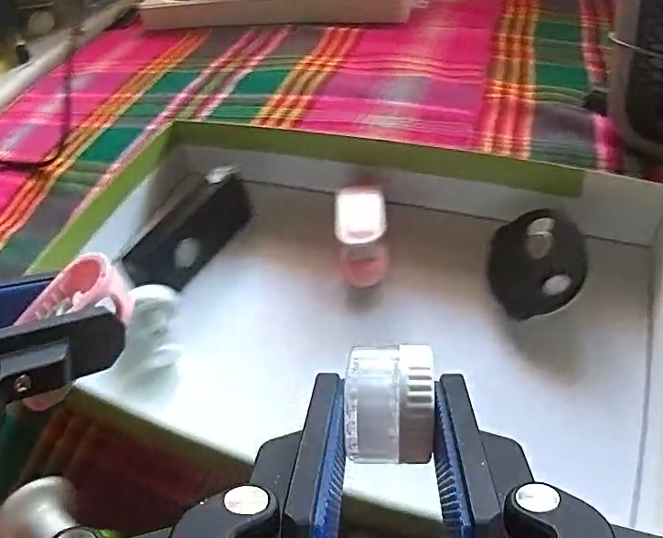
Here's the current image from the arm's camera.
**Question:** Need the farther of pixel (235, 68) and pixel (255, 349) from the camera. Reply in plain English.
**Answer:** It's pixel (235, 68).

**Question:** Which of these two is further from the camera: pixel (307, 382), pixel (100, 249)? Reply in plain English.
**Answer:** Pixel (100, 249) is deeper.

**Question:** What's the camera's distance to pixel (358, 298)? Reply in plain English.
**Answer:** 0.223 m or so.

